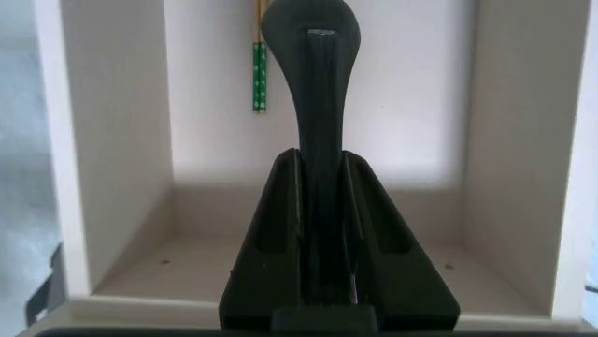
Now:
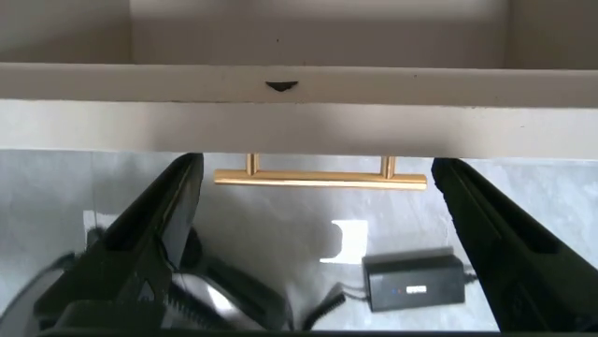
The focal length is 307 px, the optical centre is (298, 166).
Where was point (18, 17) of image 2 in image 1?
[94, 57]
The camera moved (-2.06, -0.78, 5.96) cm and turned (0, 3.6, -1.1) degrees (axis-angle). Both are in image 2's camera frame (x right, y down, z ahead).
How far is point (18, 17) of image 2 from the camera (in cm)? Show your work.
Same point in image 1: (94, 57)
Lens distortion: small
Corrected for the turn = (94, 57) rotated by (0, -3.6, 1.1) degrees = (67, 48)
Parallax in x = 67 - 18 = 49 px
Pixels from centre = 67 - 298 = -231 px
Depth = (focal length × move right - pixels from centre × move ahead) / parallax = (307 × (-2.06) - (-231) × 5.96) / 49 = (-632.42 - (-1376.76)) / 49 = 744.34 / 49 = 15.2 cm
